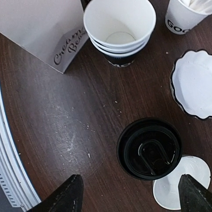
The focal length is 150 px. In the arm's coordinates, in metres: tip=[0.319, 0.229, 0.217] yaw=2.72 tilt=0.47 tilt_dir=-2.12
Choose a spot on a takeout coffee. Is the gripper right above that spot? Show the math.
Takeout coffee: pixel (149, 148)
Spot straight below the gripper: (126, 153)
Offset right in the picture ≈ 0.028 m
Offset up in the picture ≈ 0.006 m
Picture right, in the arm's axes = (cos(yaw), sin(yaw)) = (cos(2.72), sin(2.72)) = (-0.912, 0.409)
Picture up, in the arm's axes = (-sin(yaw), cos(yaw)) = (-0.409, -0.912)
Move = offset right * picture right + offset up * picture up = 0.028 * (-0.912, 0.409) + 0.006 * (-0.409, -0.912) = (-0.028, 0.006) m
Goal = tip + move = (0.319, 0.229) + (-0.028, 0.006) = (0.291, 0.235) m
Distance to move = sqrt((-0.028)^2 + 0.006^2) = 0.029 m
Lined up (within 0.02 m)? 0.029 >= 0.02, so no
